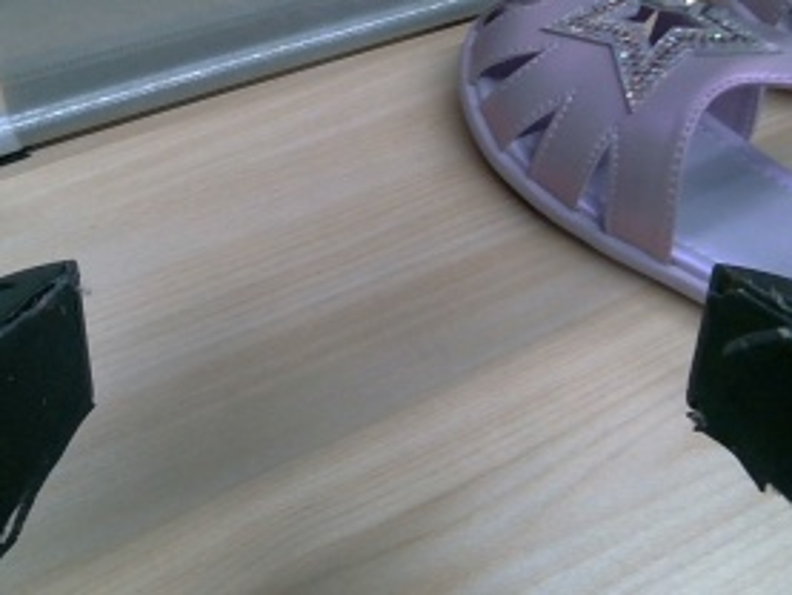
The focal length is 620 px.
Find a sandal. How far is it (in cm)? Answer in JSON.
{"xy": [616, 78], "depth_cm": 15.2}
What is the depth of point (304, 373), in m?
0.15
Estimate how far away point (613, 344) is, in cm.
16.5
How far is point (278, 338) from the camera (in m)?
0.16
